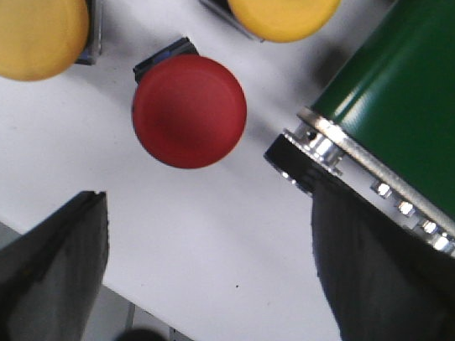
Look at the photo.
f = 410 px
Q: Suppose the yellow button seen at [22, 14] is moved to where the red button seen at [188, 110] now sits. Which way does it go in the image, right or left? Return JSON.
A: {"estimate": "right"}
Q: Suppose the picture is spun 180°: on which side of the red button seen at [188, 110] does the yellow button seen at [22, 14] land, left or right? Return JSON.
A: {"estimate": "right"}
